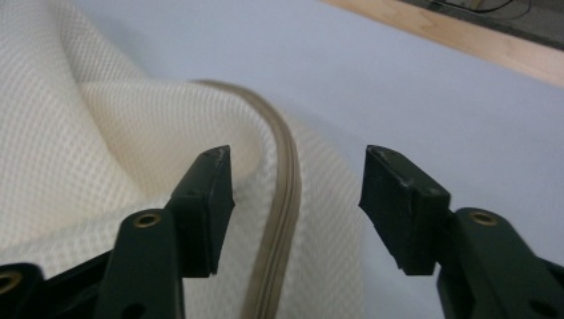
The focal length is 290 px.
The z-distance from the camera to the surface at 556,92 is 7.9 inches.
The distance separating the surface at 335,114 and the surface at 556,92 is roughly 6.0 inches.
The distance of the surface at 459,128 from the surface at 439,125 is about 0.5 inches.
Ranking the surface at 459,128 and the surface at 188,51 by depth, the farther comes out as the surface at 188,51.
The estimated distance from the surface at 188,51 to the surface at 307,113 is 5.4 inches.
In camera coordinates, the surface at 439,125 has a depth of 7.9 inches.
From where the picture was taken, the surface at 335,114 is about 8.5 inches away.
